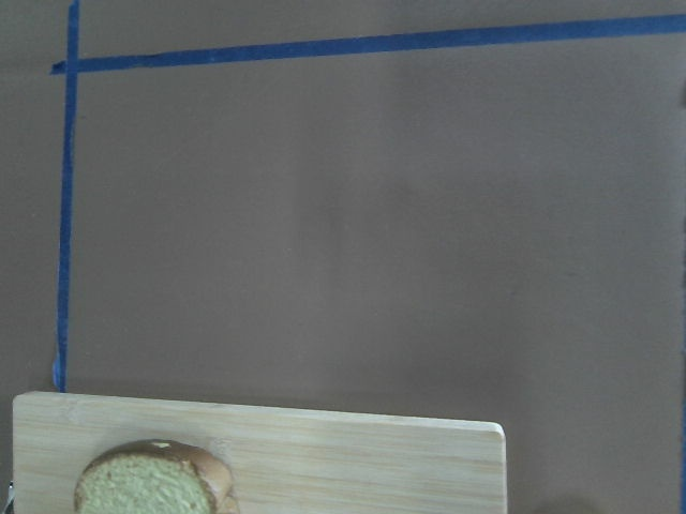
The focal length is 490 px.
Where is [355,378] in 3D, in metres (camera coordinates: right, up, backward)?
(0.008, -0.079, -0.317)

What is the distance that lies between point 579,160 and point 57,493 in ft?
1.344

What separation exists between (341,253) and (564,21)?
7.52 inches

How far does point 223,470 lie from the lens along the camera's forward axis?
319mm

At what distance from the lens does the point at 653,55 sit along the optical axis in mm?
278

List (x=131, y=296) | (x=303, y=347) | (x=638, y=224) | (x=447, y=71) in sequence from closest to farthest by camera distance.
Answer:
(x=638, y=224) → (x=447, y=71) → (x=303, y=347) → (x=131, y=296)

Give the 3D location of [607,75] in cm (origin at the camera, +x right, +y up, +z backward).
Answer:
(15.2, 10.4, -28.4)

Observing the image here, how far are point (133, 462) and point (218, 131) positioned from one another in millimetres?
223

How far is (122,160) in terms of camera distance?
0.356 metres

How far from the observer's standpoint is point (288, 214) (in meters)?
0.328

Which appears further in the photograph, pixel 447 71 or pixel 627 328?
pixel 447 71

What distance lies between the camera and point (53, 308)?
369mm

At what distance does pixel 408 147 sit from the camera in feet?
1.016

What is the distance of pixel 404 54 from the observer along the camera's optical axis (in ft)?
1.018

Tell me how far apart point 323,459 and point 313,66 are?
25.2cm

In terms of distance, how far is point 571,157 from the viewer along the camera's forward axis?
288 mm

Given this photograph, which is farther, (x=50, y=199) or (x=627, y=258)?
(x=50, y=199)

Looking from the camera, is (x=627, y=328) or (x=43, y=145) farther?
(x=43, y=145)

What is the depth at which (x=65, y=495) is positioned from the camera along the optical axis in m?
0.345

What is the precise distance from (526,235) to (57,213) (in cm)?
33.2

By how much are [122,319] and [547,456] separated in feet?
0.970

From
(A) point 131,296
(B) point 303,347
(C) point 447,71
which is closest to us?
(C) point 447,71

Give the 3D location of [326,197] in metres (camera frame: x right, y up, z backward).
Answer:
(-0.011, 0.038, -0.322)
